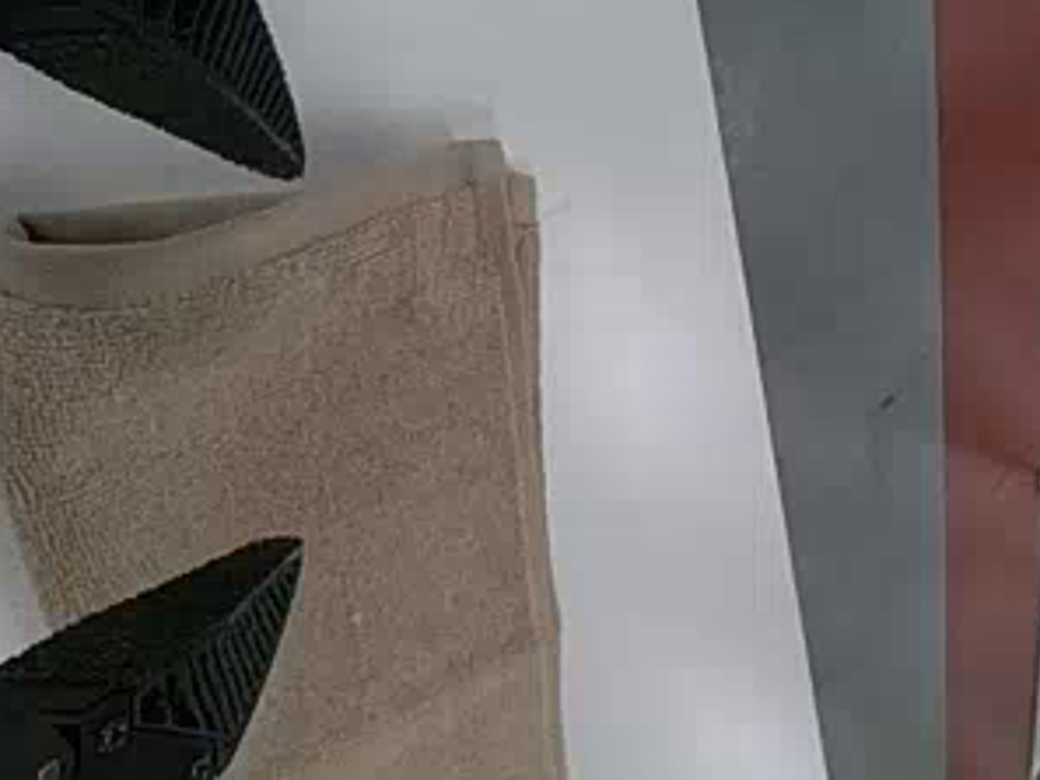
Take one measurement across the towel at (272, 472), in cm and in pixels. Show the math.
True size ≈ 16.8 cm
Opposite edges: (4, 486), (542, 459)
Size in pixels = √((542 − 4)² + (486 − 459)²) = 539 px
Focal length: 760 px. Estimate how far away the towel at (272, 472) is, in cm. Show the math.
Distance = focal length × true size / size in pixels = 760 × 16.8 / 539 = 23.7 cm
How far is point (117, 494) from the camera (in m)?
0.214
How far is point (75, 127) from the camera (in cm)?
18.9
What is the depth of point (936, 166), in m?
1.960
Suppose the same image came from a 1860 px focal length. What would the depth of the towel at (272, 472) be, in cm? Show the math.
Distance = focal length × true size / size in pixels = 1860 × 16.8 / 539 = 58.0 cm
